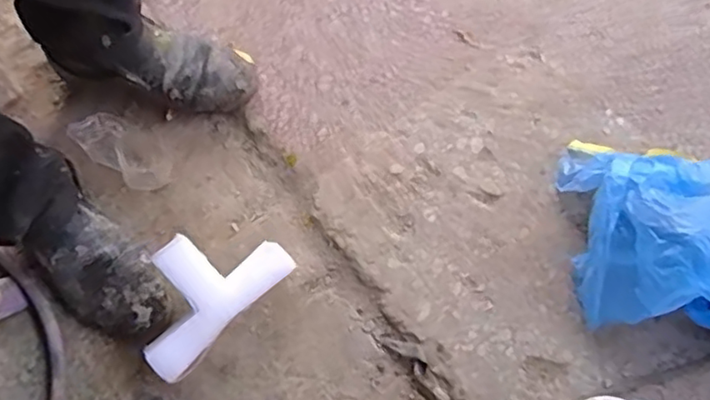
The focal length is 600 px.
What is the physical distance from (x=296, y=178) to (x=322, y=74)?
15.6 cm

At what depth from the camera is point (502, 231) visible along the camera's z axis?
2.327 feet

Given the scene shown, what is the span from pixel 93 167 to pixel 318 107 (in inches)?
11.60

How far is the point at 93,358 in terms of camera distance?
71.4 cm

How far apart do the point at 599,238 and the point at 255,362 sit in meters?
0.406

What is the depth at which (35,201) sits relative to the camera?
2.106ft

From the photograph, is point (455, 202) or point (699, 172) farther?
point (455, 202)

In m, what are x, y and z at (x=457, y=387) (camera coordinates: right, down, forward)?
(0.113, 0.206, 0.653)

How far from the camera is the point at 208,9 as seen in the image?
0.878 meters

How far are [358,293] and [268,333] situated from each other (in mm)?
113

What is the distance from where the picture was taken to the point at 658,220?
1.855 feet

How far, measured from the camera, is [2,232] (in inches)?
23.74

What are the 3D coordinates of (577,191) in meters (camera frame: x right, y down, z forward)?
(0.267, -0.010, 0.705)

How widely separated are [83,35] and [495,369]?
0.581 meters

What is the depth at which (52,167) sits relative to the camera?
67.1 centimetres

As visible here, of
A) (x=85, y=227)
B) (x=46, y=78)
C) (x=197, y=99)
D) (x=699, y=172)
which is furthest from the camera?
(x=46, y=78)

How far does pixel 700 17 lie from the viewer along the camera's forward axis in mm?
790

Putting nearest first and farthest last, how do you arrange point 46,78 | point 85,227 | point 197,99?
point 85,227, point 197,99, point 46,78

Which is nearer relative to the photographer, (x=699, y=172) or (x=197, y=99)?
(x=699, y=172)

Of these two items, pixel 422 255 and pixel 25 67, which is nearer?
pixel 422 255

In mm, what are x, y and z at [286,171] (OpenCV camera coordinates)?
(-86, -36, 774)

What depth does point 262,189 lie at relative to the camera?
775mm

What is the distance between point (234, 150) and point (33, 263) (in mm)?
270
